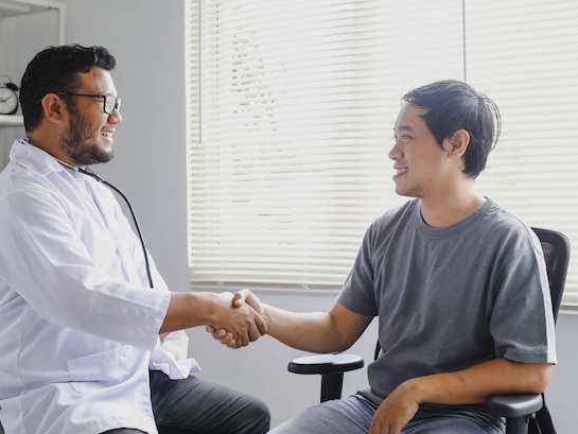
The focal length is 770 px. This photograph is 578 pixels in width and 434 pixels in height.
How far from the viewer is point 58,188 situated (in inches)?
71.7

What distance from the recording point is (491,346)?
1713 mm

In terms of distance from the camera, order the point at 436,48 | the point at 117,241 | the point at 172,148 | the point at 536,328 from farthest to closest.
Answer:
the point at 172,148, the point at 436,48, the point at 117,241, the point at 536,328

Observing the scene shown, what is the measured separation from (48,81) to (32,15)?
1.66m

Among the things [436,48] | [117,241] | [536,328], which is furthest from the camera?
[436,48]

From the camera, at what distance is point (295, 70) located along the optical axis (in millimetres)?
2788

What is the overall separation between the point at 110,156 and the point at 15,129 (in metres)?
1.58

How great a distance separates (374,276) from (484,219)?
1.12ft

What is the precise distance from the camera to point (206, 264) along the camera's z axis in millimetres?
2981

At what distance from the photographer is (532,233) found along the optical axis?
1.71 metres

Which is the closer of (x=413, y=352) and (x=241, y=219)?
(x=413, y=352)

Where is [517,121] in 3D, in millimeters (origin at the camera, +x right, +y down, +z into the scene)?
(706, -296, 2373)

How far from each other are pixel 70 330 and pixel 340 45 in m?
1.48

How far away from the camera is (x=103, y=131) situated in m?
1.99

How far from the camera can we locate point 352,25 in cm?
269

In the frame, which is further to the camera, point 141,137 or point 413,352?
point 141,137

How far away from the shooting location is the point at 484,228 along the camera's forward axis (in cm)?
172

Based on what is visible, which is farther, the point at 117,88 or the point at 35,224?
the point at 117,88

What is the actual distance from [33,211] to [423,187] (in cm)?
89

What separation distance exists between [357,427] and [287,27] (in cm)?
158

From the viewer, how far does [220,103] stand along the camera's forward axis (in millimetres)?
2950

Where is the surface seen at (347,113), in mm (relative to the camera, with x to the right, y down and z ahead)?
(205, -365, 2691)

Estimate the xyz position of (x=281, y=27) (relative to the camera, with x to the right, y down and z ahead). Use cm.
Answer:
(-3, -70, 282)
